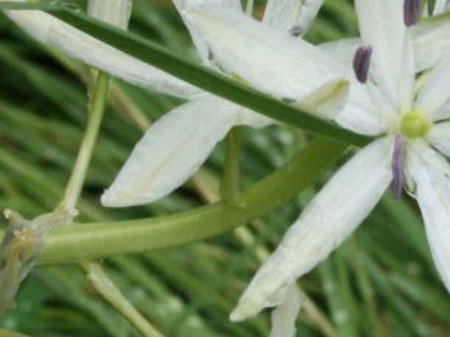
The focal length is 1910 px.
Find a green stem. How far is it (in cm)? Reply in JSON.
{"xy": [191, 220], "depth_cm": 22.0}
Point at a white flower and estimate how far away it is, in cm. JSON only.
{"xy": [433, 129], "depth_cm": 22.2}
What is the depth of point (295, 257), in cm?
20.7
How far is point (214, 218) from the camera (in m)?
0.22
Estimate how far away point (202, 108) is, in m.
0.22
